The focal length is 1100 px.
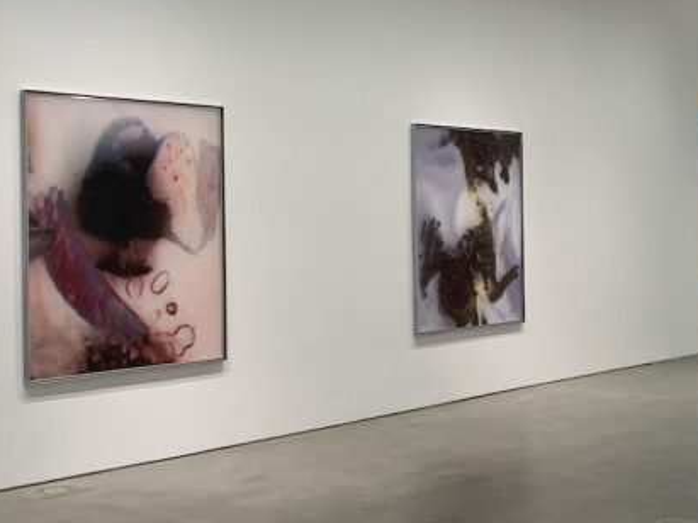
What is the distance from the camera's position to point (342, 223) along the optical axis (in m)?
9.56

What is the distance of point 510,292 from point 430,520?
4.88 metres

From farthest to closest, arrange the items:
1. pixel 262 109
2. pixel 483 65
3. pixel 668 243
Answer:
1. pixel 668 243
2. pixel 483 65
3. pixel 262 109

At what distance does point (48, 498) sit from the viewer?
7.35 metres

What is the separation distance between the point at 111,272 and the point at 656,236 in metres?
7.18

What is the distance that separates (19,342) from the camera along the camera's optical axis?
7.63 m

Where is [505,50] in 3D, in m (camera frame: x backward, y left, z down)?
(-11.04, -1.58, -2.15)

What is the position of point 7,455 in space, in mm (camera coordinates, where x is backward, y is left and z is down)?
(-7601, 2183, 1256)

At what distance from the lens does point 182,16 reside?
8525mm

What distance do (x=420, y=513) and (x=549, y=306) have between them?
17.6 feet

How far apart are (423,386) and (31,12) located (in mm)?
4702

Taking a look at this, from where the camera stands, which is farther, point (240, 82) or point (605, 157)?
point (605, 157)

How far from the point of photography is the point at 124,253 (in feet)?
26.6

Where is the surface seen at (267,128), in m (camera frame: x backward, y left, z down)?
(-9.04, 0.64, -1.08)

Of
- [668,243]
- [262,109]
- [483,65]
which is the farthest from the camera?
[668,243]

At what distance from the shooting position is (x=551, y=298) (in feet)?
37.8

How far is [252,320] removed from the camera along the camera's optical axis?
8.93 meters

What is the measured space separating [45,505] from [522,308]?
213 inches

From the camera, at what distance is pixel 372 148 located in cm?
980

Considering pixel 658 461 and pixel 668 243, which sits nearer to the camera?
pixel 658 461

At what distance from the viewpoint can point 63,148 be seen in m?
7.83

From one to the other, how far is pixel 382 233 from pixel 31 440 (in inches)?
139

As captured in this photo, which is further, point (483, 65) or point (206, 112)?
point (483, 65)
